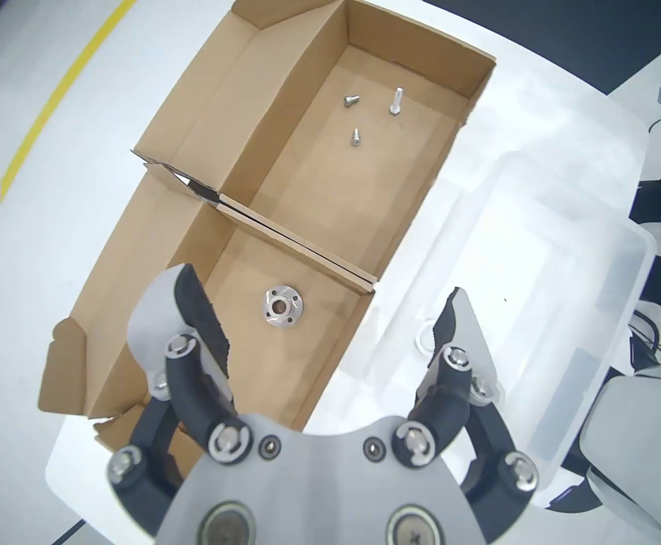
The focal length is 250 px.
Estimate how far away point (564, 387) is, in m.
0.308
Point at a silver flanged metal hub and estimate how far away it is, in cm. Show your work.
Pixel: (283, 303)
Edges: (282, 285), (282, 327)
Size in pixels = 327 - 285 = 42 px
Actual size: about 5.6 cm
Depth = focal length * actual size / size in pixels = 250 * 5.6 / 42 = 33.3 cm
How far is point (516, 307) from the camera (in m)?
0.321
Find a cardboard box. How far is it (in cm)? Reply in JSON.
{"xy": [313, 212], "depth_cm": 34.6}
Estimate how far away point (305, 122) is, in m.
0.356
